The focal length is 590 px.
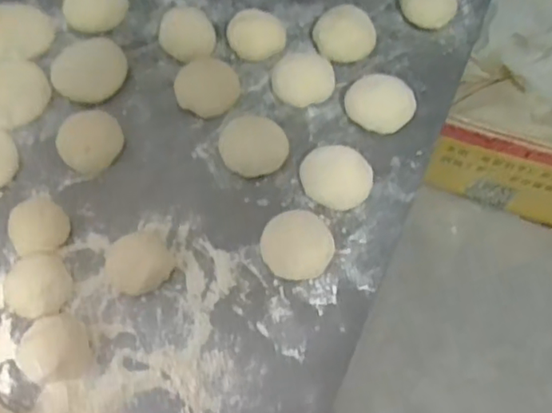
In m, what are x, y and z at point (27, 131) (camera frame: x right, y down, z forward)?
(-0.263, -0.079, 0.613)

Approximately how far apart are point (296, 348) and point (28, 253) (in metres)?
0.259

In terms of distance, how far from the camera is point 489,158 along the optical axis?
1.387 m

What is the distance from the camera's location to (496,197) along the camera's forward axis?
4.891 ft

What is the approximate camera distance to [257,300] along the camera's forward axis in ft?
1.764

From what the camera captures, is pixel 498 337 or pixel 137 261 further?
pixel 498 337

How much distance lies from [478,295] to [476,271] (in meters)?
0.059

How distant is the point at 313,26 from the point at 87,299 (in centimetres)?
39.7

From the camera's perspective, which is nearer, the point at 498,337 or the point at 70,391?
the point at 70,391

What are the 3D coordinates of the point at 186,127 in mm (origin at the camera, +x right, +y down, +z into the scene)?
(-96, -84, 627)

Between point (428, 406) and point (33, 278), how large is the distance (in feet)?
3.606

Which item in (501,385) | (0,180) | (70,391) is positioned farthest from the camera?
(501,385)

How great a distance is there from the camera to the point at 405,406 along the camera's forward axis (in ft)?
4.490

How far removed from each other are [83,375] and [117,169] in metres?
0.212

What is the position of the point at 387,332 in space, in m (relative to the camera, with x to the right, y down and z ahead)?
(0.264, 0.302, 1.435)

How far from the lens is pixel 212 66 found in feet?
2.056

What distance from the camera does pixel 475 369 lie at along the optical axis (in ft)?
4.535

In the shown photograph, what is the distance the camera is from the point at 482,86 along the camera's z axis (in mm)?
1484

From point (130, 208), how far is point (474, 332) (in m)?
1.070

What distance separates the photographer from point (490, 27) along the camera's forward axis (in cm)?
141.8

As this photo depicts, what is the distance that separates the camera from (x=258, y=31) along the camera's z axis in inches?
26.04

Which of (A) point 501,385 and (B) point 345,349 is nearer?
(B) point 345,349

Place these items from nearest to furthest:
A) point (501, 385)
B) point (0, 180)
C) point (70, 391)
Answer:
point (70, 391), point (0, 180), point (501, 385)
